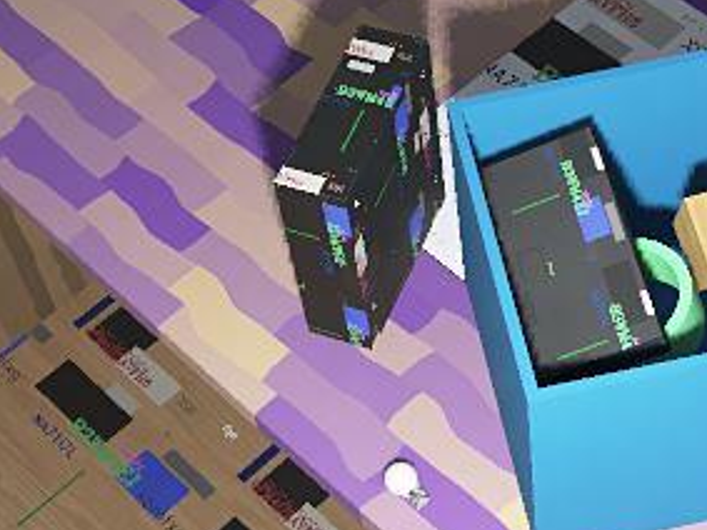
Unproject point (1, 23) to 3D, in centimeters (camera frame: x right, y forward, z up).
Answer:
(-33.4, 168.9, 22.9)

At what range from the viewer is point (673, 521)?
4.250 ft

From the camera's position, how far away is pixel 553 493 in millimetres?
1229

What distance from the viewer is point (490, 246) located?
47.26 inches

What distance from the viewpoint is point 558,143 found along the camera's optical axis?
127.1 cm

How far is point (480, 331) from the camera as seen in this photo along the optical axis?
4.581 ft

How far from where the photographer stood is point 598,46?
1588 millimetres

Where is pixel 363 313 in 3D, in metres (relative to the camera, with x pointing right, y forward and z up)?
(0.008, 1.383, -0.038)

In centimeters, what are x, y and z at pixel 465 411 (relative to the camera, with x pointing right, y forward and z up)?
(8.8, 138.6, -11.4)

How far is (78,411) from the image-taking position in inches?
95.41

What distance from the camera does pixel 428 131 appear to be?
4.620ft

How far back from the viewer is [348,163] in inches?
50.58
